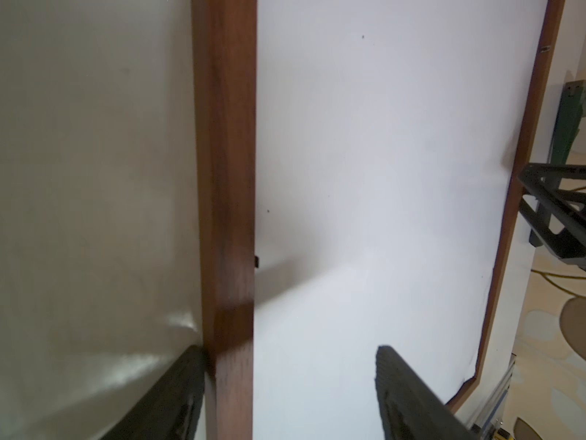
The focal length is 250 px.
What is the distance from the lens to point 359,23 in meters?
0.101

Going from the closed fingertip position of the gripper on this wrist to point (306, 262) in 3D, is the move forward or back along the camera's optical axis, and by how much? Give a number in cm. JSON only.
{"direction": "forward", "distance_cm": 2.0}

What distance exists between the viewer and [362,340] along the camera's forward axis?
0.150m

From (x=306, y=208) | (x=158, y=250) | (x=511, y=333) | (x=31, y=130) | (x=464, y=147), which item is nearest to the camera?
(x=31, y=130)

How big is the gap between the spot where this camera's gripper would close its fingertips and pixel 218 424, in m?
0.037

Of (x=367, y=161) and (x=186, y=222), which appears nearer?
(x=186, y=222)

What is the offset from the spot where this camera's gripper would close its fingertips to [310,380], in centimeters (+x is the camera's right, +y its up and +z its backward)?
(1.0, -2.9, -3.6)

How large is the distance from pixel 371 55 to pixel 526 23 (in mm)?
210

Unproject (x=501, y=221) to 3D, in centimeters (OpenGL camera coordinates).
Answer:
(23.3, -0.2, -27.4)

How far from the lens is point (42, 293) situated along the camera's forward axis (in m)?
0.065

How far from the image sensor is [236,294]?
0.294ft

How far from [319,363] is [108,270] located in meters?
0.108

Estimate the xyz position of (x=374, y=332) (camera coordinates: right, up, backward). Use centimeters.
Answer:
(5.2, -6.7, -15.7)

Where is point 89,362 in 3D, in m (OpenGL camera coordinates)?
(-0.062, -0.040, -0.074)

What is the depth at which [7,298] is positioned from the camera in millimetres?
61

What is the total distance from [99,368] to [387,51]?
16.0cm

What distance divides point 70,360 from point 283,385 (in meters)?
0.087

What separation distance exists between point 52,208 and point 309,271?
0.092 m

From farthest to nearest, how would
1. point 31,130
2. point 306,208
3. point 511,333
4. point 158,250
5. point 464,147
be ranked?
1. point 511,333
2. point 464,147
3. point 306,208
4. point 158,250
5. point 31,130

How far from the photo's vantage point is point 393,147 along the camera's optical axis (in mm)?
129

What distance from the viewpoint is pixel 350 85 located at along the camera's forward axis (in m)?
0.105

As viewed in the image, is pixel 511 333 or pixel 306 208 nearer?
pixel 306 208

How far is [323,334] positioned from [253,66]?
0.118m

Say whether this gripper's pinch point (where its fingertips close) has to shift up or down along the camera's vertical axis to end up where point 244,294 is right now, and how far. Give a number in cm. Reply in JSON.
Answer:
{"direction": "up", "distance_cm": 2.5}

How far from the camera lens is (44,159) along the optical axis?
0.060 meters

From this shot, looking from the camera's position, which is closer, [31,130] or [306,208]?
[31,130]

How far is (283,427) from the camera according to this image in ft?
0.413
